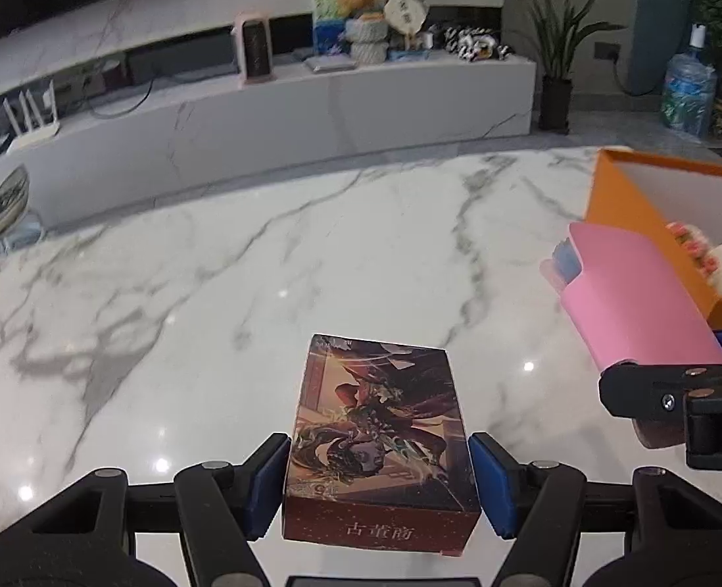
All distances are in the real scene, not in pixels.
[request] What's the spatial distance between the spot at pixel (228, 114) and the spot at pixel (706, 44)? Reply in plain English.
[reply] They're about 222.2 centimeters apart.
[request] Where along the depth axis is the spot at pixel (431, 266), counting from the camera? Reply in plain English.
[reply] 45.1 centimeters.
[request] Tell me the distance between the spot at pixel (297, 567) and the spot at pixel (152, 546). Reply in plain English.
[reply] 9.3 centimeters
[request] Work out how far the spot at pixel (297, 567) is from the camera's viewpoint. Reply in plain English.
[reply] Its depth is about 24.1 centimeters.
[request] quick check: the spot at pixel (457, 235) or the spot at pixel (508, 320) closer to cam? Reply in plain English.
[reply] It's the spot at pixel (508, 320).
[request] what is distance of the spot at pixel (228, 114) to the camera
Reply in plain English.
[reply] Around 143.2 centimeters.
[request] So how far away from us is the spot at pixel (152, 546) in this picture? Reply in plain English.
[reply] Roughly 25.0 centimeters.
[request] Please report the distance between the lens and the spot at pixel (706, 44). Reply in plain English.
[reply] Approximately 173.8 centimeters.
